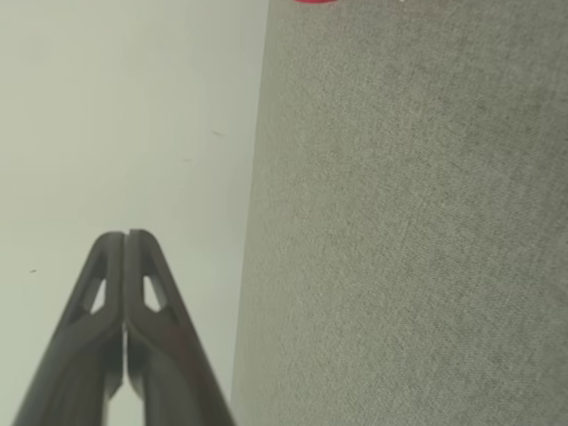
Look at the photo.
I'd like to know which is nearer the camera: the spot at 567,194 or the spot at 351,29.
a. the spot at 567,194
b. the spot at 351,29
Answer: a
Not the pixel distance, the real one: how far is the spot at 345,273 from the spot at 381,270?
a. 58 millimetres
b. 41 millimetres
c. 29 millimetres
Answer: b
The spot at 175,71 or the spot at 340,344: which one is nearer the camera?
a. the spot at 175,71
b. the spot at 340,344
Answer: b
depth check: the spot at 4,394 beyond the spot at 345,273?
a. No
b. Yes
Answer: b
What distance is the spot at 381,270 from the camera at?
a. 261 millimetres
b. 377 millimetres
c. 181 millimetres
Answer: a
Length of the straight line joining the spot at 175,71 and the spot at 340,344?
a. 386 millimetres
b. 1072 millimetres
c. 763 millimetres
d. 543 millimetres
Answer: a
